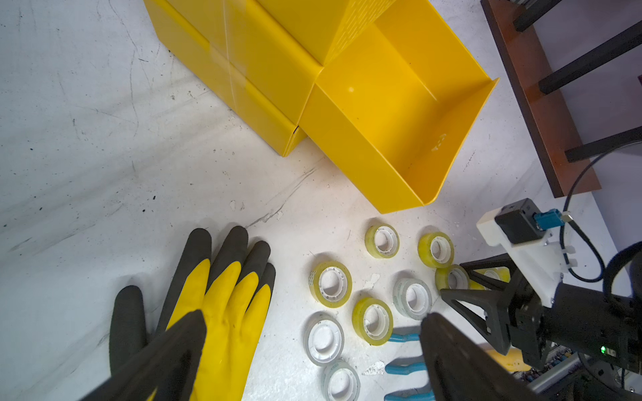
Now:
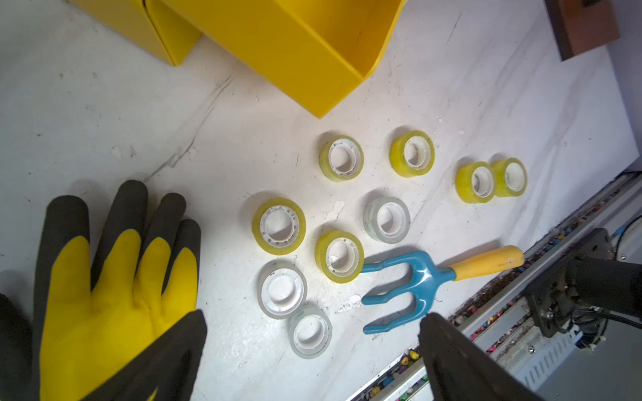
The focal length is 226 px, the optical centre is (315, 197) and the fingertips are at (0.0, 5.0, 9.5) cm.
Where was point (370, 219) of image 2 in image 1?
[399, 294]
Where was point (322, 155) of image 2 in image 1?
[368, 234]
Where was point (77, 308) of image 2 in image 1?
[193, 312]
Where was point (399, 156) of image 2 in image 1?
[426, 249]
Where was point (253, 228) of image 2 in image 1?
[312, 280]
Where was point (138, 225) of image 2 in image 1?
[241, 259]
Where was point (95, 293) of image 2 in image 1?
[203, 304]
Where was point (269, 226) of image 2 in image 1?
[322, 281]
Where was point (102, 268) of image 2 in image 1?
[211, 286]
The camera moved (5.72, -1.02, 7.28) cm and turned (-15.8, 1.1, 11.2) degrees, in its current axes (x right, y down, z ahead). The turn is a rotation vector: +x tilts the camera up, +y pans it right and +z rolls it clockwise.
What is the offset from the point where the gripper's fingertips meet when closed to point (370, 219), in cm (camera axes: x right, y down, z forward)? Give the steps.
Same point in image 1: (399, 294)
Lens distortion: small
Corrected for the turn = (399, 294) rotated by (15.8, -1.1, -11.2) degrees = (399, 210)
Disparity in x = 399 - 370 = 29 px
Pixels from centre = 399 - 315 = 84 px
Depth = (focal length × move right - pixels from centre × move ahead) / disparity = (226 × 5.72 - 84 × 7.28) / 29 = (1292.72 - 611.52) / 29 = 681.2 / 29 = 23.5 cm
Right of the camera ≈ 5.7 cm
Down from the camera ≈ 2.1 cm
Offset = (right, down, depth) - fingertips = (5.7, 2.1, 23.5) - (0.0, 5.0, 9.5) = (5.7, -2.9, 14.0) cm
Would the fingertips close on that exact spot? no
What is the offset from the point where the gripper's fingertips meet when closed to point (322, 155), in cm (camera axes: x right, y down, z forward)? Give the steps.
Same point in image 1: (368, 234)
Lens distortion: small
Corrected for the turn = (368, 234) rotated by (15.8, -1.1, -11.2) degrees = (363, 161)
Disparity in x = 363 - 322 = 41 px
Pixels from centre = 363 - 315 = 48 px
Depth = (focal length × move right - pixels from centre × move ahead) / disparity = (226 × 5.72 - 48 × 7.28) / 41 = (1292.72 - 349.44) / 41 = 943.28 / 41 = 23.0 cm
Right of the camera ≈ 0.6 cm
Down from the camera ≈ -4.0 cm
Offset = (right, down, depth) - fingertips = (0.6, -4.0, 23.0) - (0.0, 5.0, 9.5) = (0.6, -9.0, 13.5) cm
Would the fingertips close on that exact spot? no
